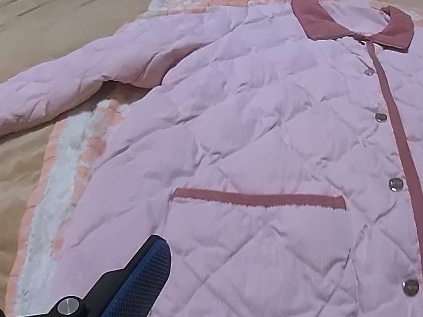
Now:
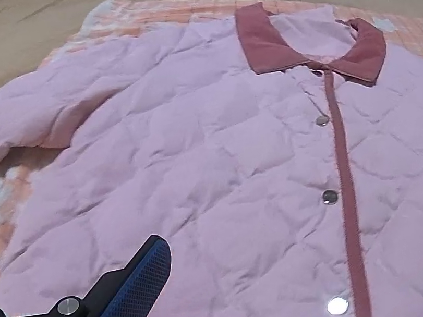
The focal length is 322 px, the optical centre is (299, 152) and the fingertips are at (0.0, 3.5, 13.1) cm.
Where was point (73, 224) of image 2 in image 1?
[174, 129]
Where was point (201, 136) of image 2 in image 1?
[276, 76]
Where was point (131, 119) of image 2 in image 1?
[217, 63]
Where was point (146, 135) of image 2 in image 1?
[233, 74]
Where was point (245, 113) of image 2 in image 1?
[307, 64]
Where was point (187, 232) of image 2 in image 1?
[275, 133]
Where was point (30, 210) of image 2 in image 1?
[125, 128]
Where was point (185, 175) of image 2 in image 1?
[269, 98]
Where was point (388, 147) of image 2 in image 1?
[420, 90]
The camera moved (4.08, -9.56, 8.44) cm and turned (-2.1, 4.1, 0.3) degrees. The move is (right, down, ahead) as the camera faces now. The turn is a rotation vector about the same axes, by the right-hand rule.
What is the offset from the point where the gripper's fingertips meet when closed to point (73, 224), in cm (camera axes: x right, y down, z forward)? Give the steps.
In image 1: (174, 129)
Lens distortion: too large to triangulate
Estimated depth ≈ 21.7 cm
Right of the camera ≈ -19.0 cm
Down from the camera ≈ 6.1 cm
Offset = (right, down, depth) - fingertips = (-19.0, 6.1, 21.7) - (0.0, 3.5, 13.1) = (-19.0, 2.6, 8.6) cm
Between the fingers? no
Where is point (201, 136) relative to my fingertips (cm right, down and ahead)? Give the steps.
In image 1: (276, 76)
Lens distortion: small
Corrected for the turn = (276, 76) rotated by (2.1, -4.1, -0.3) degrees = (252, 63)
Disparity in y = 63 - 136 = -73 px
Pixels from centre = 63 - 152 = -89 px
Depth = (focal length * move down - pixels from centre * move ahead) / disparity = (322 * (-9.56) - (-89) * 8.44) / (-73) = (-3078.32 - (-751.16)) / (-73) = -2327.16 / (-73) = 31.9 cm
Right of the camera ≈ -10.0 cm
Down from the camera ≈ -1.7 cm
Offset = (right, down, depth) - fingertips = (-10.0, -1.7, 31.9) - (0.0, 3.5, 13.1) = (-10.0, -5.2, 18.8) cm
Between the fingers? no
